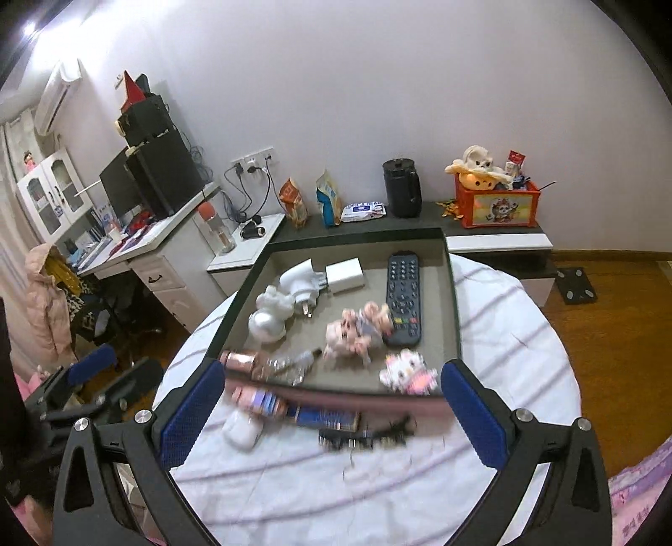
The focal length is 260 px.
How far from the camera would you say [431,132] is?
86.1cm

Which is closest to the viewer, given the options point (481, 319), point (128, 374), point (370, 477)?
point (128, 374)

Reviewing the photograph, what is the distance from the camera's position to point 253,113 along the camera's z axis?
927 millimetres

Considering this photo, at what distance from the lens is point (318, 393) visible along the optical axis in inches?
8.74

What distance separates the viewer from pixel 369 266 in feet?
1.279

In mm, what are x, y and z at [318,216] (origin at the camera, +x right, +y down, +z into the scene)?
(-64, -346, 1231)

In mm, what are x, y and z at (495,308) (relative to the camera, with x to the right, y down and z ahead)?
(203, 25, 275)

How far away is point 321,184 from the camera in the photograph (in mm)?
1011

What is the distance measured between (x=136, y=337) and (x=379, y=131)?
2089mm

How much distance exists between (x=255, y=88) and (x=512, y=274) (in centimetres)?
129.8

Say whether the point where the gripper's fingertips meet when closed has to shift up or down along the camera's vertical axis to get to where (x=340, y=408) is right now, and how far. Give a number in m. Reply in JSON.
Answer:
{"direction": "down", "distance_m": 0.083}

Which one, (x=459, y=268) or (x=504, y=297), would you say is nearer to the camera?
(x=504, y=297)

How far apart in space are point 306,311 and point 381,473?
0.221 m

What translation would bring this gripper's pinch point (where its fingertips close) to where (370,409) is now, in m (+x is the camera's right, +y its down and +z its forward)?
(0.037, 0.080, 0.098)

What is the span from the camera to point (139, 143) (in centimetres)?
77.4

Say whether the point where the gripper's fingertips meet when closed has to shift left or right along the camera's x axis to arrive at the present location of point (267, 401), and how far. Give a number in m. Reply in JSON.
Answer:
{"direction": "left", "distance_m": 0.065}

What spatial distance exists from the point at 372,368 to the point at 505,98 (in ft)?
3.721

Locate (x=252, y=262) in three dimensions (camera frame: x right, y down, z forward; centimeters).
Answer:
(-32.7, -10.5, 103.5)

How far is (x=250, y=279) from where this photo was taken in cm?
37.6

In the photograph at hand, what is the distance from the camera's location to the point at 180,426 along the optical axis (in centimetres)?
6.6

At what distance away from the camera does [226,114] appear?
93.3cm

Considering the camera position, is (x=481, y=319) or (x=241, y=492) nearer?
(x=241, y=492)

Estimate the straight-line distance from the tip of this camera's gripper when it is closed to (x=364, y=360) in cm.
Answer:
15.5

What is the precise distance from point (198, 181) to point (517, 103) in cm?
151.4

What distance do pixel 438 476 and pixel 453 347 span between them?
5.18 inches

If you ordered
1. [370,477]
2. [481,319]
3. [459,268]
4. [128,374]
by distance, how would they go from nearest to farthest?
1. [128,374]
2. [370,477]
3. [481,319]
4. [459,268]

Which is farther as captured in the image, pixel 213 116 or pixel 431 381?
pixel 213 116
